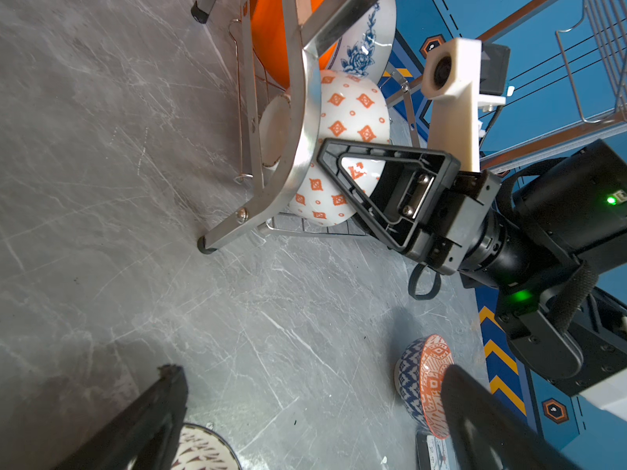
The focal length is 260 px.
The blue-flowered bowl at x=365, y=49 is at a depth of 23.2 centimeters.
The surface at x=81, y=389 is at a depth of 16.5 centimeters.
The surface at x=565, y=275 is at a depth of 19.0 centimeters.
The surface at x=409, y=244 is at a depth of 17.3 centimeters.
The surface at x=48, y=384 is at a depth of 15.6 centimeters.
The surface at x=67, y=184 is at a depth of 17.8 centimeters.
